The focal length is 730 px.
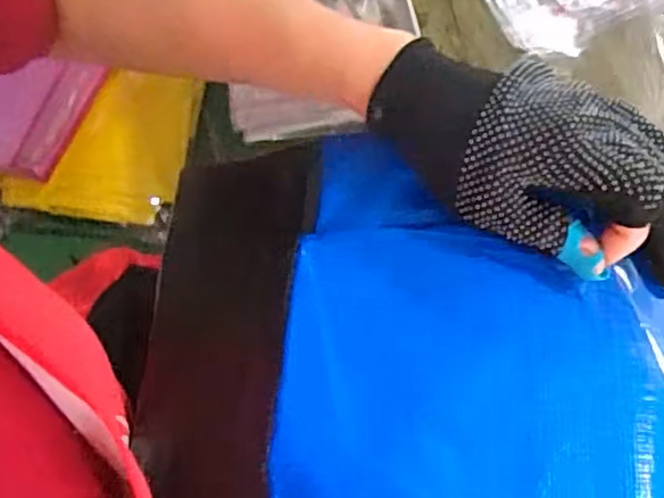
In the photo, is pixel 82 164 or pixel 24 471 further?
pixel 82 164

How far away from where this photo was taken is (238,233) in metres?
0.415

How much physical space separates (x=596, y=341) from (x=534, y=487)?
0.069m

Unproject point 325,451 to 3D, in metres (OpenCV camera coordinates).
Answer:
(-0.002, 0.091, 0.328)

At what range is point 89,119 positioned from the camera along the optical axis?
922 mm

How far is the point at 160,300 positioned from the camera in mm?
413

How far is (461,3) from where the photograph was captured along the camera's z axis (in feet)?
1.567

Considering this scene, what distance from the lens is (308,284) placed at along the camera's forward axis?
14.02 inches

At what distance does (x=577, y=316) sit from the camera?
323 mm

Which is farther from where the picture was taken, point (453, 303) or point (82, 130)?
point (82, 130)

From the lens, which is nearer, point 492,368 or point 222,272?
point 492,368

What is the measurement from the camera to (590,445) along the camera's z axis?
0.305m

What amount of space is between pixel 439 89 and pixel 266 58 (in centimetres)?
8.4

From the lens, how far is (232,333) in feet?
1.323

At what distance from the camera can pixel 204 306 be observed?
0.410m

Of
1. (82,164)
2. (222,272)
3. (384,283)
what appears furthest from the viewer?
(82,164)

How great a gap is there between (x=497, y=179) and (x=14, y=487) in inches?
8.45

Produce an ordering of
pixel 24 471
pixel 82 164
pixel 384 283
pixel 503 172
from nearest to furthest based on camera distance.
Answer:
pixel 24 471, pixel 503 172, pixel 384 283, pixel 82 164

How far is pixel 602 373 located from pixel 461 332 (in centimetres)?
6.5

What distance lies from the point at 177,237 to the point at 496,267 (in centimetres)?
18.1

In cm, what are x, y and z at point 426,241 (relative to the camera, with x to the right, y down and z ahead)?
(4.6, -0.3, 34.9)

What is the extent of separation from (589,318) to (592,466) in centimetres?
6.4

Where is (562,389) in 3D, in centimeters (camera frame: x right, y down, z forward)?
(10.2, 6.2, 31.5)
